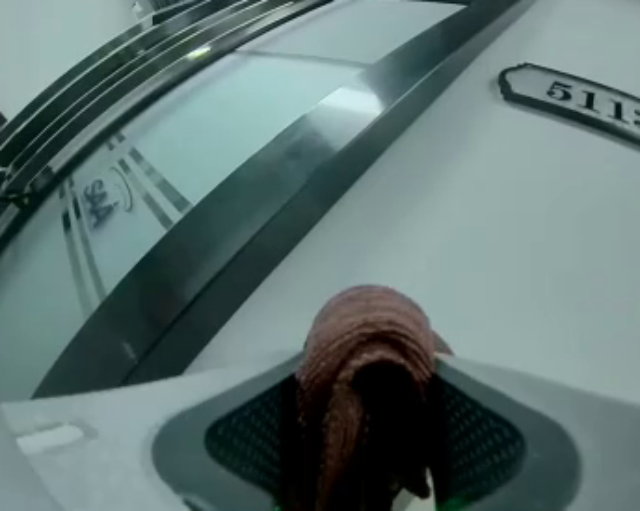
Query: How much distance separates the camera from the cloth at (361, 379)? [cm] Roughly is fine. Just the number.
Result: 8
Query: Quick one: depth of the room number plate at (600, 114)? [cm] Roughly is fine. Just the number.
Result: 20
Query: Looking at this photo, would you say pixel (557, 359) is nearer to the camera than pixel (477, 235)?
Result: Yes
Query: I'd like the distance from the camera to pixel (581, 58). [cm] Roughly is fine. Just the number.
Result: 26
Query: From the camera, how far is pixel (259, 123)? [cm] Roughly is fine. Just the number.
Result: 45
